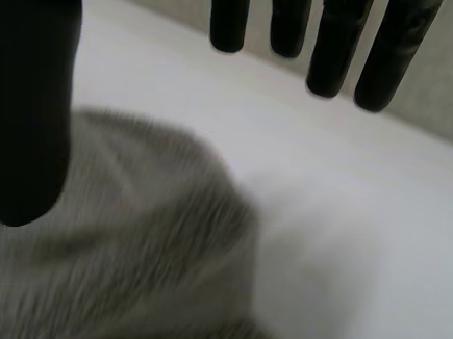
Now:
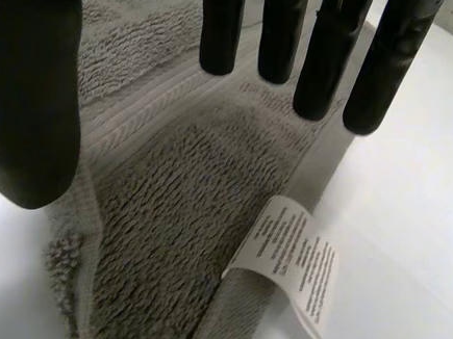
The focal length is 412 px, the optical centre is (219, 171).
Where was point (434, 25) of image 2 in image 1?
[450, 144]
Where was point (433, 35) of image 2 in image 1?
out of view
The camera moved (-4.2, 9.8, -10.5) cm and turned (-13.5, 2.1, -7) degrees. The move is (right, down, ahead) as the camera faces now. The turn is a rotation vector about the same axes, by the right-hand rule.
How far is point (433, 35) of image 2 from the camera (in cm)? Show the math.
In image 1: out of view, so can't triangulate
Depth by eye ~ 55.4 cm
